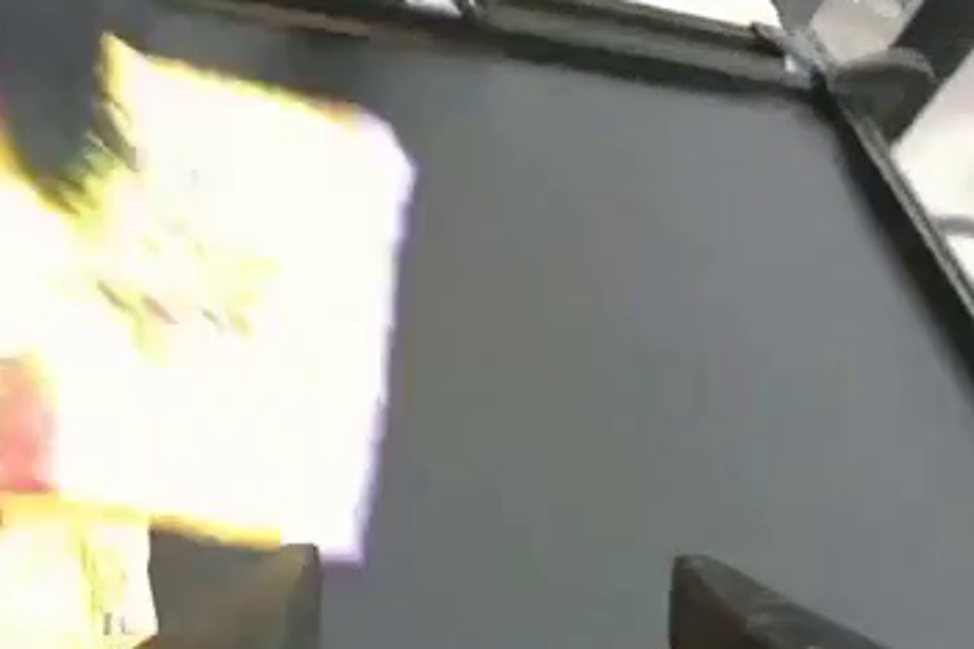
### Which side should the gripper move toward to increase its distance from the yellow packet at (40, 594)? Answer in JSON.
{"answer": "right"}

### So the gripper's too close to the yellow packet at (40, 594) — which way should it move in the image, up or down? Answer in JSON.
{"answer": "up"}

